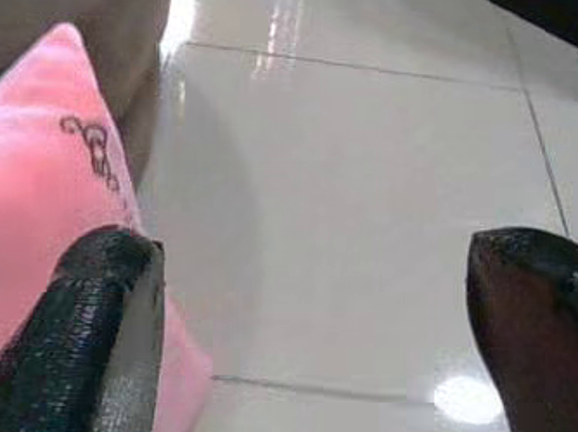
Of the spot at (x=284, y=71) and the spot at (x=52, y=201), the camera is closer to the spot at (x=52, y=201).
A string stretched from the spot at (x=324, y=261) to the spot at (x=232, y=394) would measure 19.6 cm.
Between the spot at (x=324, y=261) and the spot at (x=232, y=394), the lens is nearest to the spot at (x=232, y=394).
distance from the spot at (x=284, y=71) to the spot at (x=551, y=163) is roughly 38.3 cm
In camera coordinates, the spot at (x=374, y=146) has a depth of 92.6 cm.
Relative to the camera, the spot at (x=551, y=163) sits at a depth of 93.9 cm.
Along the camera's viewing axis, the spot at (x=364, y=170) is 89.8 cm out.
